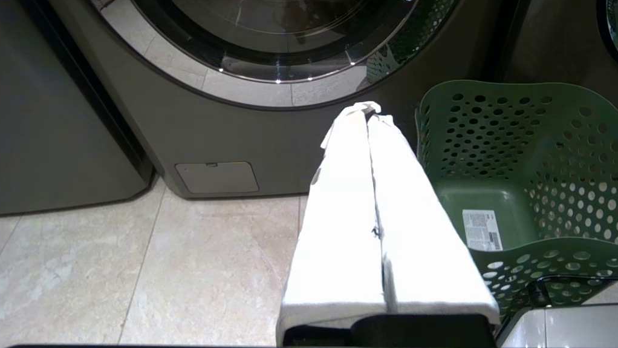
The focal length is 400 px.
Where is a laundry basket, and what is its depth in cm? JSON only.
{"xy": [546, 186], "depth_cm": 78.1}
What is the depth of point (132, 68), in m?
0.623
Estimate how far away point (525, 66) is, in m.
0.668
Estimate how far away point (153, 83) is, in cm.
64.8
